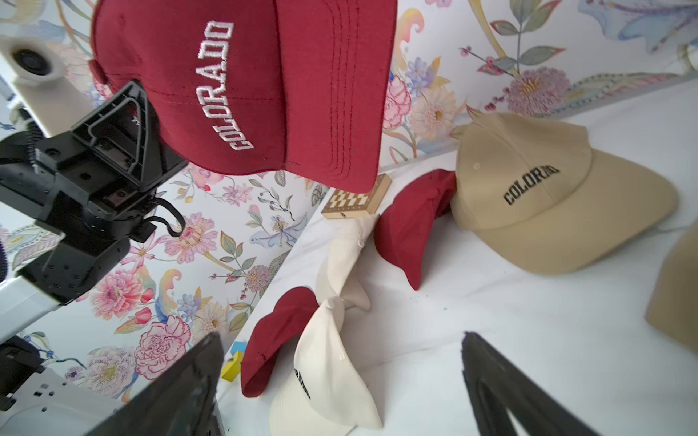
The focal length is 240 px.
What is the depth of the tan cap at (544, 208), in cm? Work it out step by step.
Actual span: about 19.1 cm
Edge pixels: (510, 261), (588, 140)
Span in the image = sqrt((588 - 510)^2 + (261 - 140)^2) = 144 px
Distance = focal length * actual span / span in the image = 240 * 19.1 / 144 = 31.8 cm
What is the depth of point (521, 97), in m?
0.457
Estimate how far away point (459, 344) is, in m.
0.301
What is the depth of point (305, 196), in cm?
100.6
